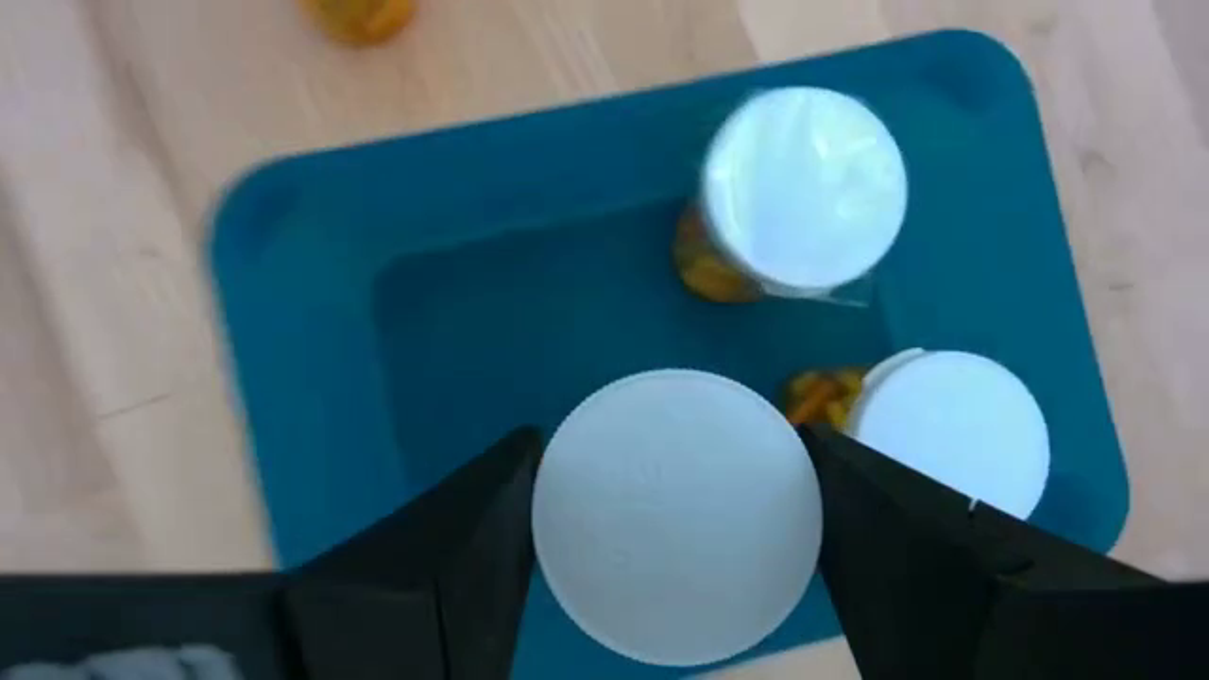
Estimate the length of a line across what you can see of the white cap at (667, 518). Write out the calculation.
True size: about 4.3 cm
Opposite edges: (533, 518), (820, 518)
Size in the image = 820 - 533 = 287 px
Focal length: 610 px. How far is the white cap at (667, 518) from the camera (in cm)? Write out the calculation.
Depth = focal length * true size / size in the image = 610 * 4.3 / 287 = 9.1 cm
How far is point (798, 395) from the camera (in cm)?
18.8
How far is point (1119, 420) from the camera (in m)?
0.206
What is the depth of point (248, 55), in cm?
18.9
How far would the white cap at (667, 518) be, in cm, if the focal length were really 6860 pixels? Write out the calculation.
Depth = focal length * true size / size in the image = 6860 * 4.3 / 287 = 102.8 cm
